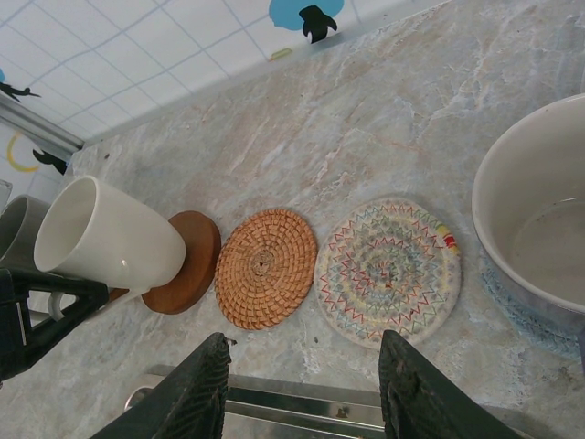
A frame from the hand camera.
[request] If a plan requires the white cup to be left of the gripper in the camera view, is that requirement met?
[reply] yes
[request] Is the round wooden coaster seen at <190, 261> closer to the image's left edge than to its right edge?
[reply] yes
[request] Which direction, left or right, would a camera pan that heads toward the coloured woven coaster seen at <388, 270>?
[reply] right
[request] Compared with panning left, does panning the camera right carry more or less chance of the white cup blocking the middle of the view?
[reply] less
